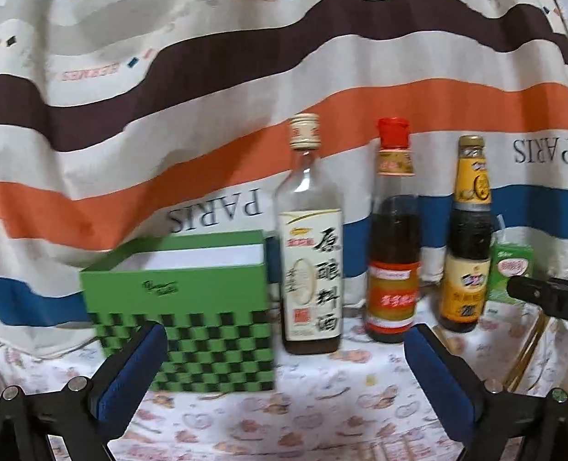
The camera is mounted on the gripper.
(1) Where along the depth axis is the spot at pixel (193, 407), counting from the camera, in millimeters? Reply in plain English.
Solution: Depth: 262 millimeters.
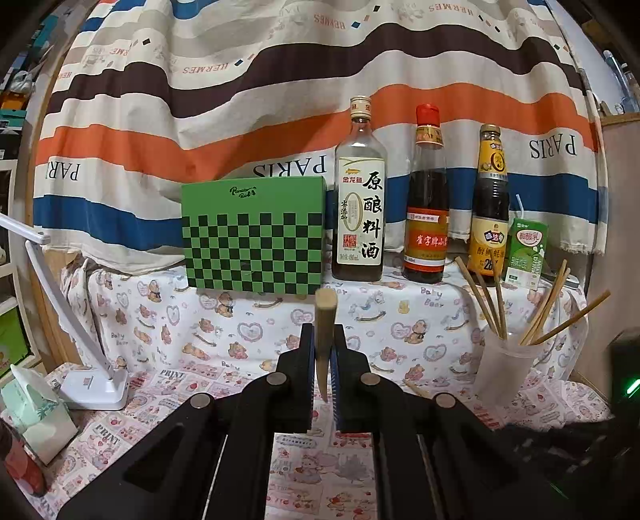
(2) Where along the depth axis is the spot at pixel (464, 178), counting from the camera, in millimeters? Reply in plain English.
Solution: Depth: 306 millimeters.
